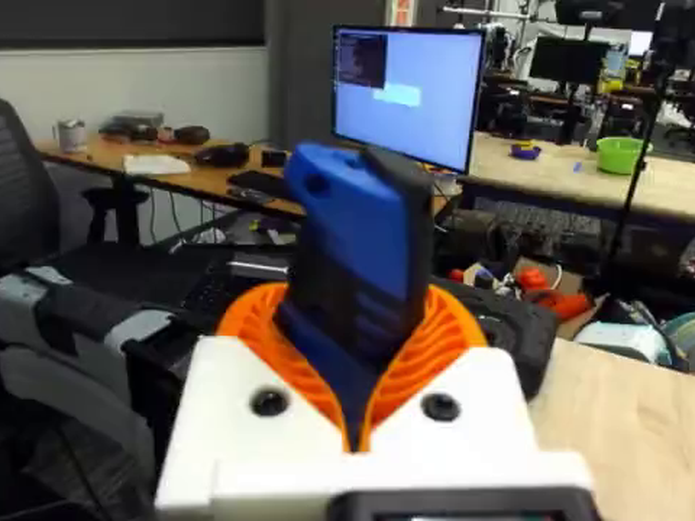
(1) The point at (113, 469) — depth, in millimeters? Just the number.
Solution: 1652
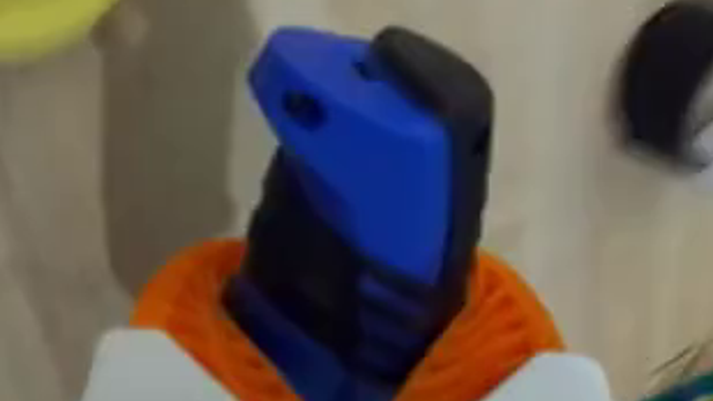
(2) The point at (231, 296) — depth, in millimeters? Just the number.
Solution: 176
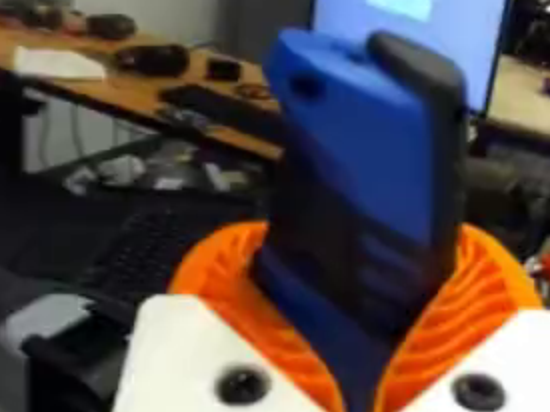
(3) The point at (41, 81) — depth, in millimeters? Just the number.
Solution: 1765
